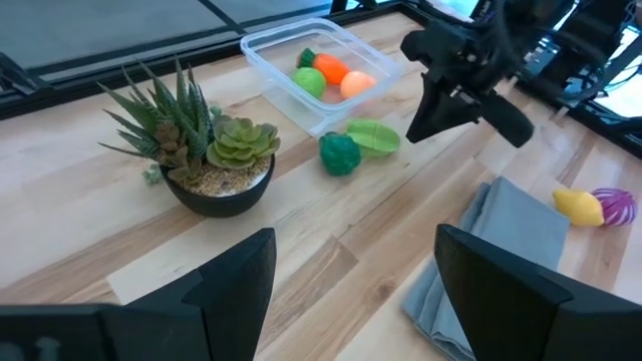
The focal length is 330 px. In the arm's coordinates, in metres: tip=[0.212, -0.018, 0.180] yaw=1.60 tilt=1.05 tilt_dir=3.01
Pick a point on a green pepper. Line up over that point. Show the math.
Green pepper: pixel (339, 151)
Going straight down, the gripper lands at: (271, 357)
Error right in the image ≈ 0.052 m
Error up in the image ≈ 0.207 m
Image right, in the arm's axes = (cos(yaw), sin(yaw)) = (cos(1.60), sin(1.60)) = (-0.029, 1.000)
Image up, in the arm's axes = (-sin(yaw), cos(yaw)) = (-1.000, -0.029)
Move = error right × image right + error up × image up = 0.052 × (-0.029, 1.000) + 0.207 × (-1.000, -0.029) = (-0.209, 0.046) m
Target = tip + move = (0.212, -0.018) + (-0.209, 0.046) = (0.003, 0.028) m
Length of the move = √((-0.209)² + 0.046²) = 0.214 m
Lined up already (within 0.02 m)? 0.214 ≥ 0.02, so no
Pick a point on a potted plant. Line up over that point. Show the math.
Potted plant: pixel (213, 150)
Going straight down, the gripper lands at: (271, 357)
Error right in the image ≈ -0.075 m
Error up in the image ≈ 0.145 m
Image right, in the arm's axes = (cos(yaw), sin(yaw)) = (cos(1.60), sin(1.60)) = (-0.029, 1.000)
Image up, in the arm's axes = (-sin(yaw), cos(yaw)) = (-1.000, -0.029)
Move = error right × image right + error up × image up = -0.075 × (-0.029, 1.000) + 0.145 × (-1.000, -0.029) = (-0.143, -0.079) m
Target = tip + move = (0.212, -0.018) + (-0.143, -0.079) = (0.069, -0.097) m
Length of the move = √((-0.143)² + (-0.079)²) = 0.163 m
Lined up already (within 0.02 m)? 0.163 ≥ 0.02, so no
